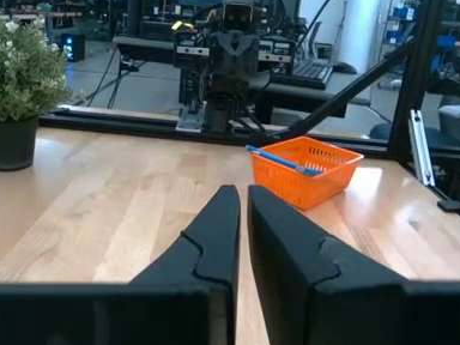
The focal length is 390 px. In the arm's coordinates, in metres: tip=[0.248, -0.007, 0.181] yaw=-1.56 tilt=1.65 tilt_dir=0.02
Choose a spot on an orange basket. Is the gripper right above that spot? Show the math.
Orange basket: pixel (304, 189)
Going straight down, the gripper lands: below the image
Offset right in the image ≈ 0.128 m
Offset up in the image ≈ 0.383 m
Image right, in the arm's axes = (cos(yaw), sin(yaw)) = (cos(-1.56), sin(-1.56)) = (0.011, -1.000)
Image up, in the arm's axes = (-sin(yaw), cos(yaw)) = (1.000, 0.011)
Move = offset right × image right + offset up × image up = 0.128 × (0.011, -1.000) + 0.383 × (1.000, 0.011) = (0.384, -0.124) m
Goal = tip + move = (0.248, -0.007) + (0.384, -0.124) = (0.632, -0.131) m
Distance to move = √(0.384² + (-0.124)²) = 0.404 m
Lined up (within 0.02 m)? 0.404 ≥ 0.02, so no
